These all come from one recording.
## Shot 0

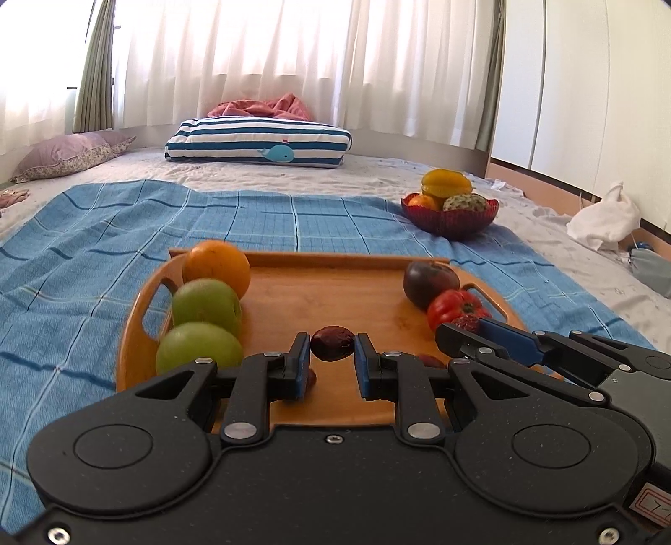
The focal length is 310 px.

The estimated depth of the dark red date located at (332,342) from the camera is 15 centimetres.
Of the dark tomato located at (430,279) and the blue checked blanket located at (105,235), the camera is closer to the dark tomato.
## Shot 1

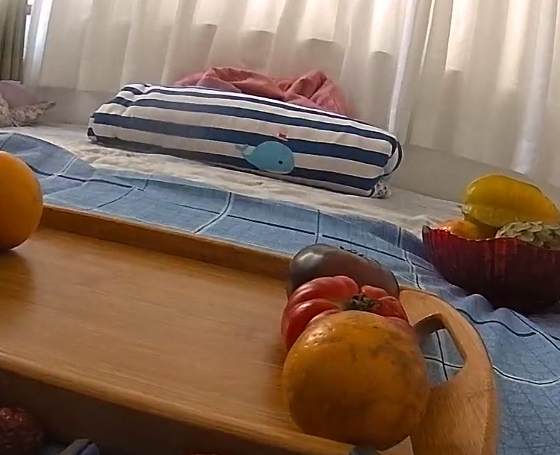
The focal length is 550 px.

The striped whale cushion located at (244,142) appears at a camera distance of 121 centimetres.
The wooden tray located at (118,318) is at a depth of 27 centimetres.
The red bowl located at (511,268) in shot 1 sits 53 centimetres from the camera.
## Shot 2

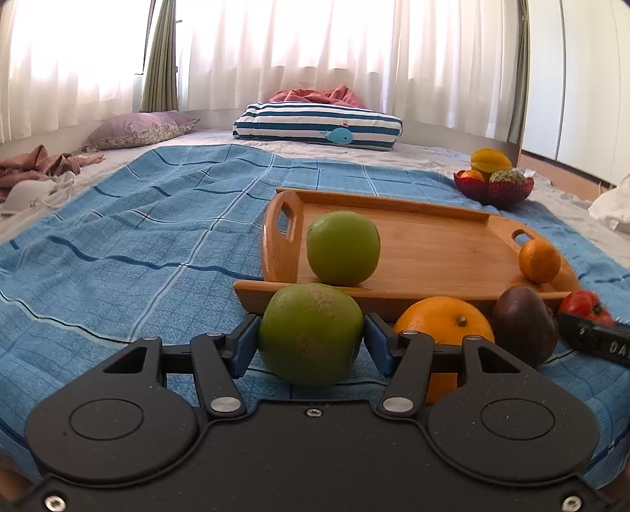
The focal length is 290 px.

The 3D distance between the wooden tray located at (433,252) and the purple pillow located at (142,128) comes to 132 centimetres.
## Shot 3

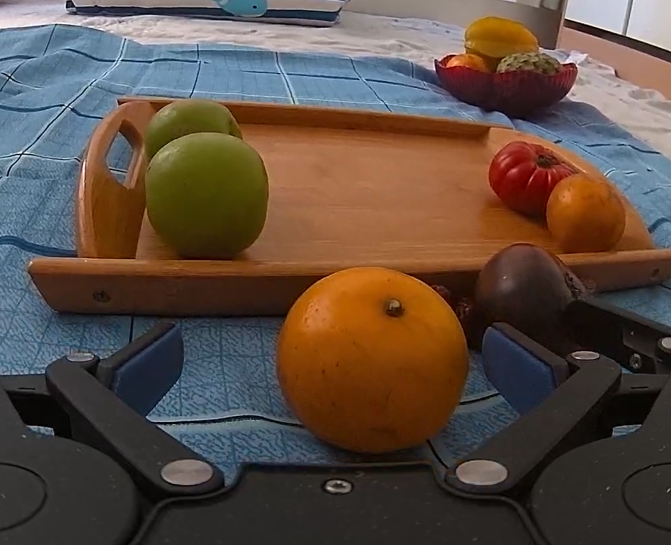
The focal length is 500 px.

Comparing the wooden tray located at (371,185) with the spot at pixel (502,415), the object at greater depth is the wooden tray located at (371,185).
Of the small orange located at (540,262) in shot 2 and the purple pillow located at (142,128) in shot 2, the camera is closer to the small orange.
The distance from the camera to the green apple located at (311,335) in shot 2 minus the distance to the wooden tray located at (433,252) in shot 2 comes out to -19 centimetres.
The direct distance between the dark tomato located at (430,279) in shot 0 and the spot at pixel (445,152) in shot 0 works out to 167 centimetres.
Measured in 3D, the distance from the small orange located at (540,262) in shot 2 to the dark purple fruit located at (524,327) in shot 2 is 14 centimetres.
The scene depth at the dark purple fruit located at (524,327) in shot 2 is 16 centimetres.
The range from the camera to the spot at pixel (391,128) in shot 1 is 167 centimetres.
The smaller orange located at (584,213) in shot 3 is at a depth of 27 centimetres.
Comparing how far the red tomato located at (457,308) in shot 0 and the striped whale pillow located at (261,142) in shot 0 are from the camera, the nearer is the red tomato.
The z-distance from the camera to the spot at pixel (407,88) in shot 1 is 167 centimetres.
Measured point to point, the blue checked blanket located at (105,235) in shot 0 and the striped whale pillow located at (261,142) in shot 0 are 78 centimetres apart.
